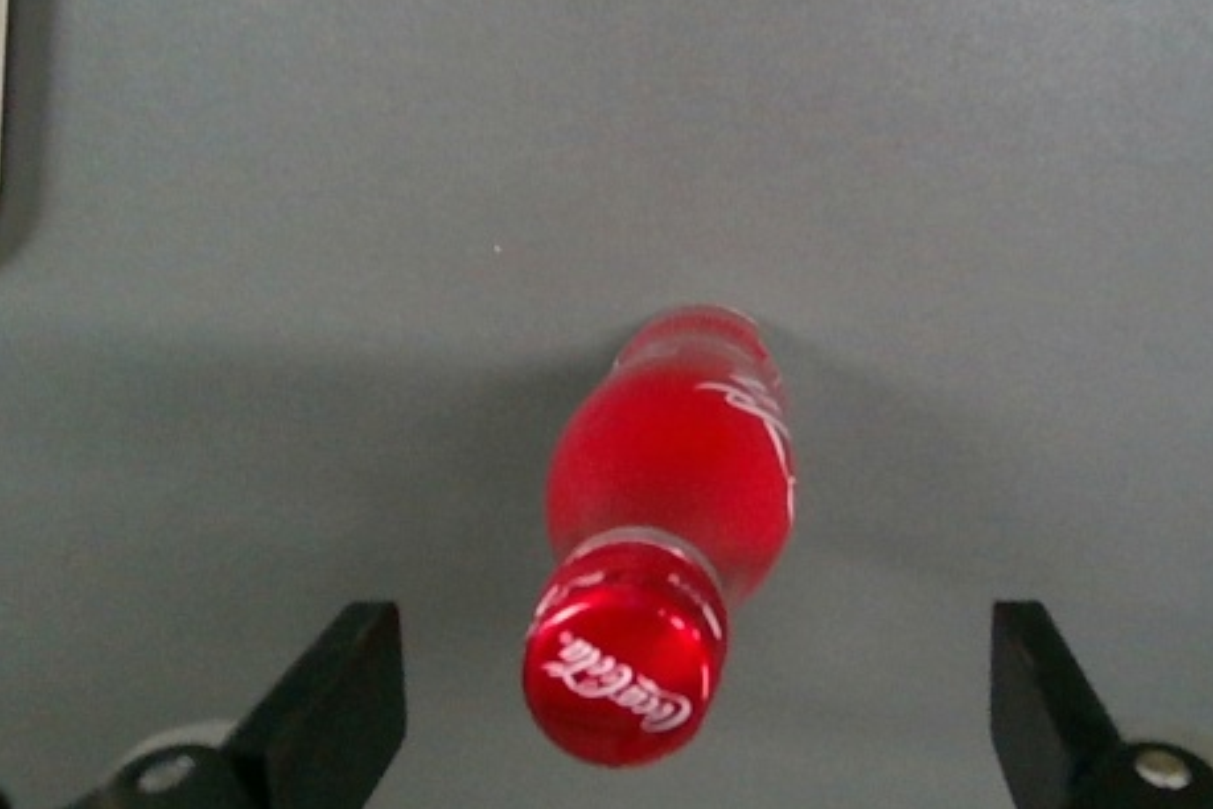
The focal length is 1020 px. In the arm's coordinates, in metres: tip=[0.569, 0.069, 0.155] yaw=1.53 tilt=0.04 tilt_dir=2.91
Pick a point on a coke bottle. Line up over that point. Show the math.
Coke bottle: pixel (664, 503)
Going straight down, the gripper lands at: (685, 621)
Gap right in the picture ≈ -0.004 m
Gap up in the picture ≈ 0.013 m
Picture right, in the arm's axes = (cos(yaw), sin(yaw)) = (cos(1.53), sin(1.53)) = (0.041, 0.999)
Picture up, in the arm's axes = (-sin(yaw), cos(yaw)) = (-0.999, 0.041)
Move = gap right · picture right + gap up · picture up = -0.004 · (0.041, 0.999) + 0.013 · (-0.999, 0.041) = (-0.013, -0.003) m
Target = tip + move = (0.569, 0.069) + (-0.013, -0.003) = (0.556, 0.066) m
Distance to move = √((-0.013)² + (-0.003)²) = 0.013 m
Lined up to begin with (within 0.02 m)? 0.013 < 0.02, so yes
